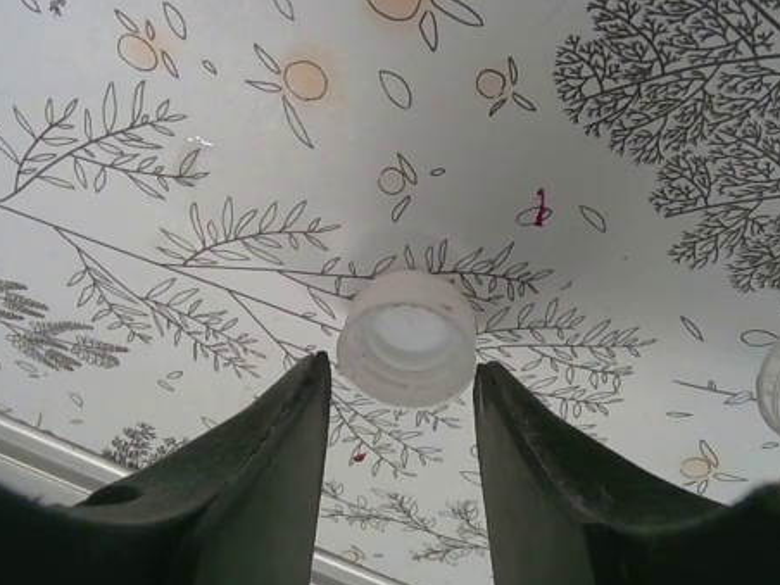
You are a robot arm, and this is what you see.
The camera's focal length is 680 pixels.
Input: Does the small white cap at 409,332 have a width larger than 7 cm?
Output: no
